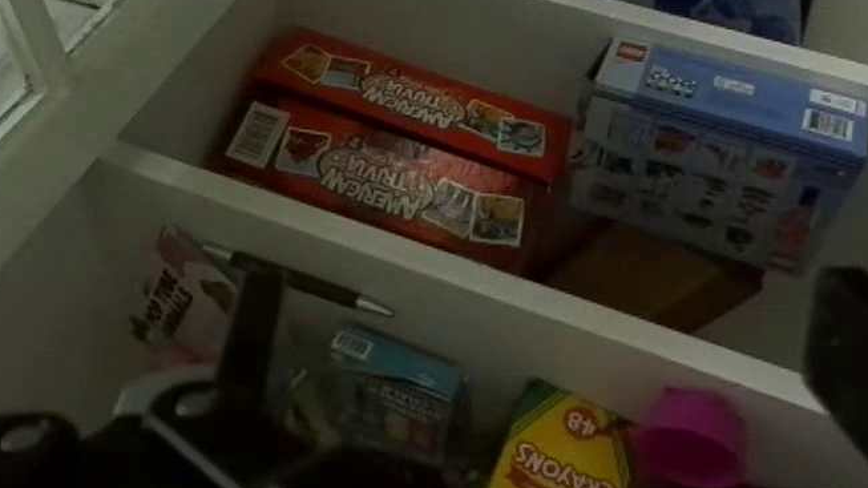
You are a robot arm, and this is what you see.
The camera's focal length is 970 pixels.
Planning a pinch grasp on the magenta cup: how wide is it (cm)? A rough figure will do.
about 6 cm
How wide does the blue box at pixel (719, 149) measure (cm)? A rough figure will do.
about 19 cm
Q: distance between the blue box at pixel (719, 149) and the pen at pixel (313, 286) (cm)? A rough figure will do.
about 32 cm
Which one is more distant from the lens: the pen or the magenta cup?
the pen
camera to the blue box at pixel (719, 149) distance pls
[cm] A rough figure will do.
about 71 cm
